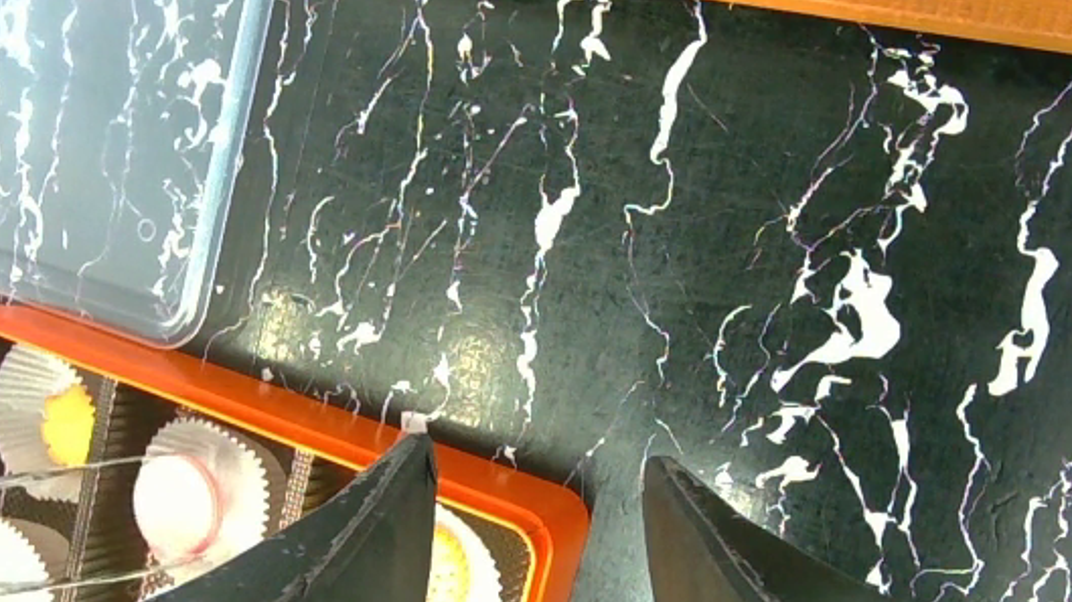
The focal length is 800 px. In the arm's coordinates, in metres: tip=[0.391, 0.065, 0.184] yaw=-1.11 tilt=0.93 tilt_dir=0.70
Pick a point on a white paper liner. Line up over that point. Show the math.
White paper liner: pixel (29, 378)
Where the gripper would land: (670, 425)
Offset right in the picture ≈ -0.312 m
Offset up in the picture ≈ 0.022 m
Picture right, in the arm's axes = (cos(yaw), sin(yaw)) = (cos(-1.11), sin(-1.11)) = (0.445, -0.896)
Picture up, in the arm's axes = (-sin(yaw), cos(yaw)) = (0.896, 0.445)
Move = offset right × picture right + offset up × picture up = -0.312 × (0.445, -0.896) + 0.022 × (0.896, 0.445) = (-0.119, 0.289) m
New position = tip + move = (0.391, 0.065) + (-0.119, 0.289) = (0.272, 0.354) m
Distance to move = √((-0.119)² + 0.289²) = 0.313 m
Lined up before the move (within 0.02 m)? 0.313 ≥ 0.02, so no
